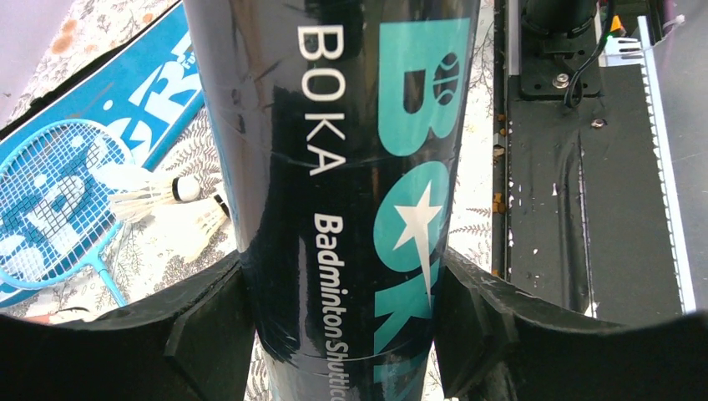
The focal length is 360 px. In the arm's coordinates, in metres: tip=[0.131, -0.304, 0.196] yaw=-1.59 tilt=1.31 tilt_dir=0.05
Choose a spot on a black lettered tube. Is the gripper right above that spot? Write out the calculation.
Black lettered tube: at (335, 77)
Spot straight below the gripper: (350, 249)
Offset right in the picture ≈ 0.021 m (measured in the arm's xy plane; from this camera angle, the point appears left of the landing spot)
Offset up in the picture ≈ 0.002 m
Picture right, in the arm's axes = (cos(yaw), sin(yaw)) = (cos(-1.59), sin(-1.59)) = (-0.019, -1.000)
Picture up, in the arm's axes = (-sin(yaw), cos(yaw)) = (1.000, -0.019)
Move = offset right · picture right + offset up · picture up = 0.021 · (-0.019, -1.000) + 0.002 · (1.000, -0.019) = (0.002, -0.021) m
Goal = tip + move = (0.131, -0.304) + (0.002, -0.021) = (0.133, -0.325) m
Length of the move = √(0.002² + (-0.021)²) = 0.021 m
Lined up (within 0.02 m)? 0.021 ≥ 0.02, so no
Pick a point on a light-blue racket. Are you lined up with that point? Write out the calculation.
Light-blue racket: at (60, 227)
Spot straight below the gripper: (350, 249)
Offset right in the picture ≈ -0.392 m
Offset up in the picture ≈ 0.101 m
Picture right, in the arm's axes = (cos(yaw), sin(yaw)) = (cos(-1.59), sin(-1.59)) = (-0.019, -1.000)
Picture up, in the arm's axes = (-sin(yaw), cos(yaw)) = (1.000, -0.019)
Move = offset right · picture right + offset up · picture up = -0.392 · (-0.019, -1.000) + 0.101 · (1.000, -0.019) = (0.108, 0.390) m
Goal = tip + move = (0.131, -0.304) + (0.108, 0.390) = (0.239, 0.086) m
Length of the move = √(0.108² + 0.390²) = 0.405 m
Lined up (within 0.02 m)? 0.405 ≥ 0.02, so no
